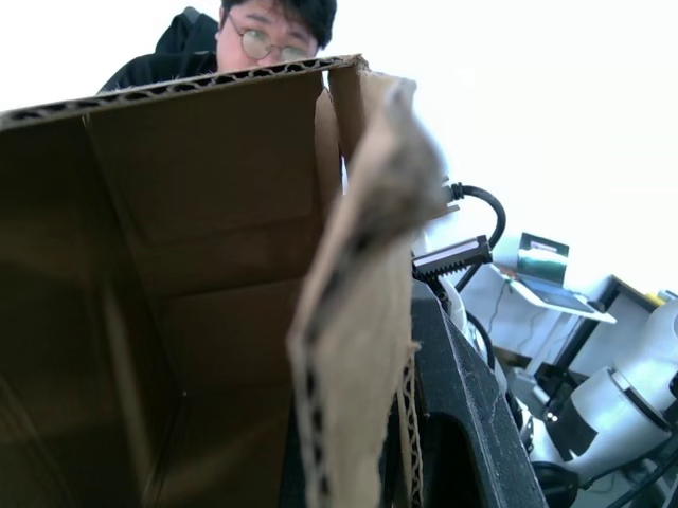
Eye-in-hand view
From the viewpoint of this photo, point x=432, y=310 is 7.9 cm away.
From the lens, point x=246, y=198 is about 12.0 cm away.
The z-distance from the camera to point x=647, y=355 is 31.0 cm.
